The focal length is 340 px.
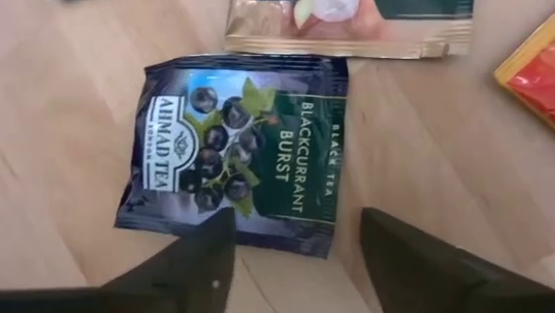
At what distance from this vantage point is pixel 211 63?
92 millimetres

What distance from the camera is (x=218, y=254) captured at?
0.077 m

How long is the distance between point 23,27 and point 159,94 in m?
0.055

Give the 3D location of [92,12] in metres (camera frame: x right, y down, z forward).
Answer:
(-0.056, -0.043, 0.101)

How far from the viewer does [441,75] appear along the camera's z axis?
3.36 inches

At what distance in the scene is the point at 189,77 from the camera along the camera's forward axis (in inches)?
3.60

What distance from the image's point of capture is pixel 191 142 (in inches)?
3.55

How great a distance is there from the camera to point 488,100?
8.4 cm

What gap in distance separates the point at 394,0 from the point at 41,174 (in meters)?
0.113

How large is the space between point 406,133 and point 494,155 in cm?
2.2

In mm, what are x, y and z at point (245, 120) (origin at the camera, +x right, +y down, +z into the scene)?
(-9, -10, 89)

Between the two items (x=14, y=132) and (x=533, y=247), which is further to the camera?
(x=14, y=132)

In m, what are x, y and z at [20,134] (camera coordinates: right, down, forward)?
(-0.081, -0.007, 0.103)

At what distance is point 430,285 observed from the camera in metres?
0.070

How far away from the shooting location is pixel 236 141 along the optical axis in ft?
0.292

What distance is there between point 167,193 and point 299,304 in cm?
4.8

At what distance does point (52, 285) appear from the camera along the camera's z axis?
103mm

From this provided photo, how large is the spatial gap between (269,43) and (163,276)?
0.065 m
